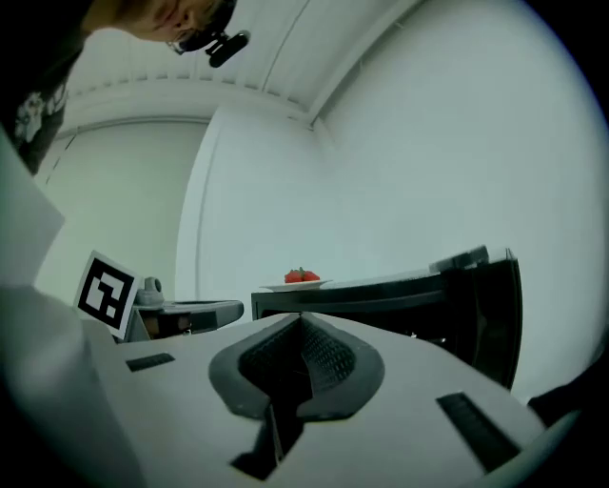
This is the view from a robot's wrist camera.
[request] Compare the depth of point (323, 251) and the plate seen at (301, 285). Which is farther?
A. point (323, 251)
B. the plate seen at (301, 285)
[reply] A.
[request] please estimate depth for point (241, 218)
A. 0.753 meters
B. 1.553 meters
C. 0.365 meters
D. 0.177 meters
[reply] A.
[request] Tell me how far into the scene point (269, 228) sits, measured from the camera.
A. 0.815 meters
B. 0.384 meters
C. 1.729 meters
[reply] A.
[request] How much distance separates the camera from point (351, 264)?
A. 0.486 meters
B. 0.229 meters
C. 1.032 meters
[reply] C.
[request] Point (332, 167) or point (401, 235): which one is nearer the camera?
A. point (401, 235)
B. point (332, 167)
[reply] A.
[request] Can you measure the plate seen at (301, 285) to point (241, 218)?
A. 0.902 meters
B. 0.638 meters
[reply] B.
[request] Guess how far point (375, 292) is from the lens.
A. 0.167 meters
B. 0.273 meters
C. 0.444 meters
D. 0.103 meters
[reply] A.
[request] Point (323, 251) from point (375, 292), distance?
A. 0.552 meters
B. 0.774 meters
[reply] B.
